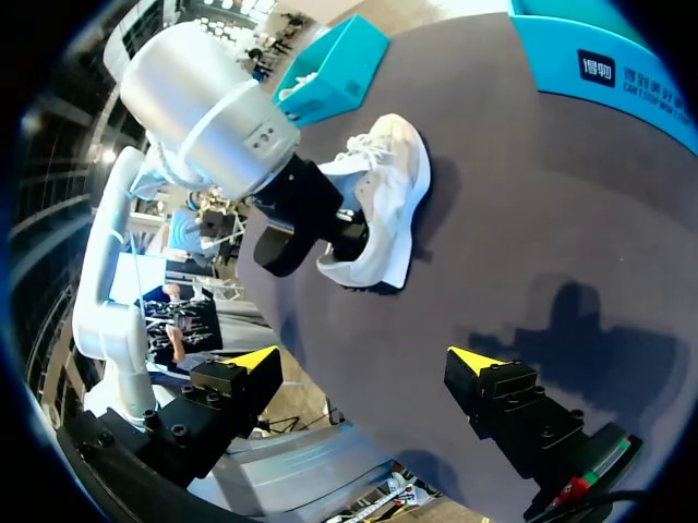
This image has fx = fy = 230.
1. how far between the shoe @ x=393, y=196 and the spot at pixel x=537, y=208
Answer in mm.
187
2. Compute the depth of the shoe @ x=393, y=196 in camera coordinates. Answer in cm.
28.7
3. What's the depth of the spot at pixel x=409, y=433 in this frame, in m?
0.288
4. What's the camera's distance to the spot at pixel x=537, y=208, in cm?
21.1
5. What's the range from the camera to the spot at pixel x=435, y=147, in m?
0.316
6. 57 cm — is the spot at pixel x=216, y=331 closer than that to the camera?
No.
